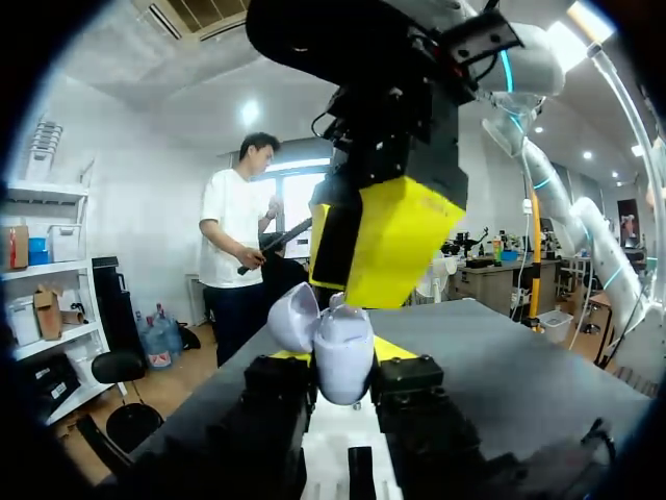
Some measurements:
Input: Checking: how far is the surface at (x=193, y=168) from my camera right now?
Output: ~239 centimeters
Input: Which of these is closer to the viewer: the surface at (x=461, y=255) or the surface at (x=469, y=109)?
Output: the surface at (x=461, y=255)
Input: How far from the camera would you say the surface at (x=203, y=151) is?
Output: ~255 centimeters
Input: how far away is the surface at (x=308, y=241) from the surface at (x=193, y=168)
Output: ~202 centimeters
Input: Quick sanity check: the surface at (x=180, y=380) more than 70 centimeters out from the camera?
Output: yes
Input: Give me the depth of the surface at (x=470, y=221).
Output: ~262 centimeters
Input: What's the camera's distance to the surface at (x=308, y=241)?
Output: ~264 centimeters
